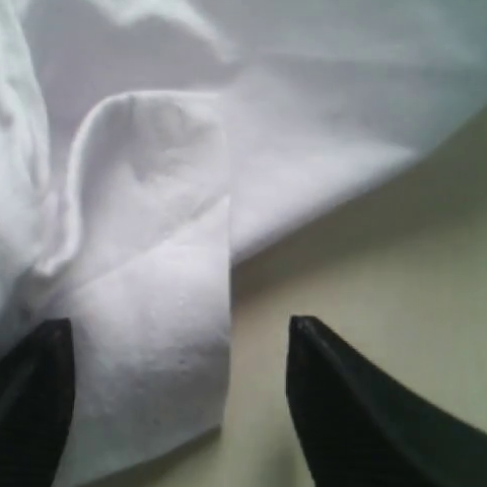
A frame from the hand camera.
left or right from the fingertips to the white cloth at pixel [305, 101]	right
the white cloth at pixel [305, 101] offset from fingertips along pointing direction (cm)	5.4
